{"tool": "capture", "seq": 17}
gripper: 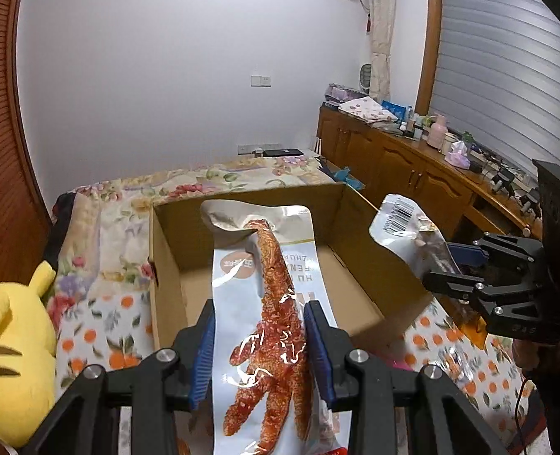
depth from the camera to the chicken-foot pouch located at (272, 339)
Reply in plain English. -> 10 cm from the camera.
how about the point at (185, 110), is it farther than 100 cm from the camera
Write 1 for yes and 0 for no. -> 1
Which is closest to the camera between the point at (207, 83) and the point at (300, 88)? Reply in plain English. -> Going with the point at (207, 83).
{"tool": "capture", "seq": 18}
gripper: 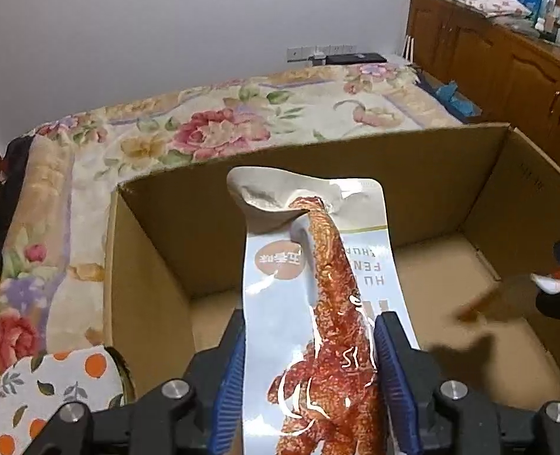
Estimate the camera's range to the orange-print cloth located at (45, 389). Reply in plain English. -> The orange-print cloth located at (45, 389) sits about 22 cm away.
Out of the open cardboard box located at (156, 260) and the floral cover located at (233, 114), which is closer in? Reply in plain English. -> Looks like the open cardboard box.
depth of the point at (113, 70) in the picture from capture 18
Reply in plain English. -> Its depth is about 161 cm.
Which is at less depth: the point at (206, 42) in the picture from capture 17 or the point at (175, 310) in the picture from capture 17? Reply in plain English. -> The point at (175, 310) in the picture from capture 17 is the nearer one.
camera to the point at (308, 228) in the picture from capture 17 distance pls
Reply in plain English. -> That's 16 cm.
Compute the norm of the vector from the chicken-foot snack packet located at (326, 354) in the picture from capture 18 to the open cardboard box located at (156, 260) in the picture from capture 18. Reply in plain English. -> The distance is about 16 cm.
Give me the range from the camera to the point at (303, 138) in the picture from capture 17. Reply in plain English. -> Its depth is about 229 cm.
